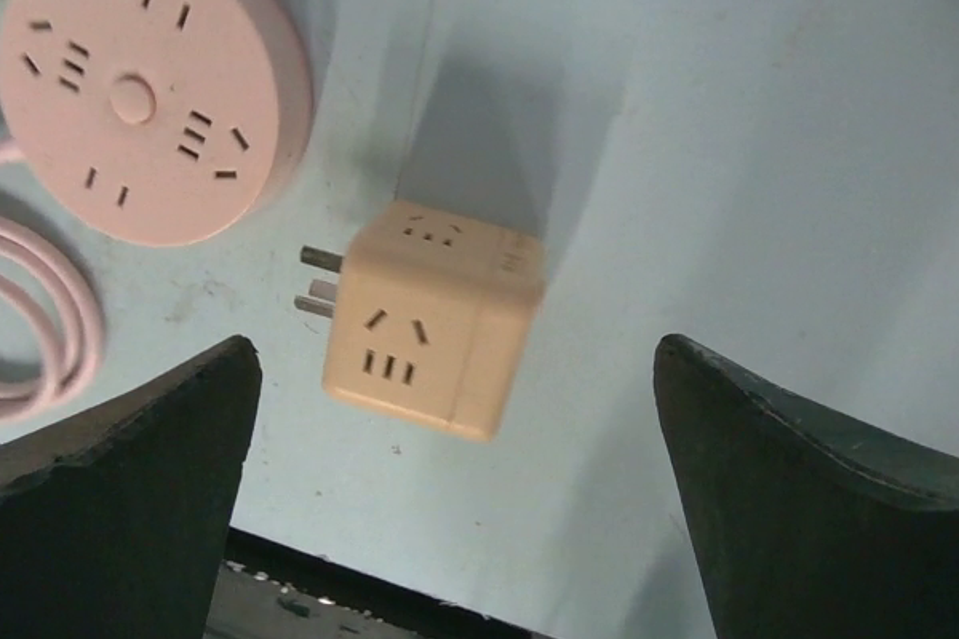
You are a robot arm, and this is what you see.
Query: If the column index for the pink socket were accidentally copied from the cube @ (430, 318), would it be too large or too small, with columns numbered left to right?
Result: too large
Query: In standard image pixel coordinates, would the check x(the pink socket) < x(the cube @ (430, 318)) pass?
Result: yes
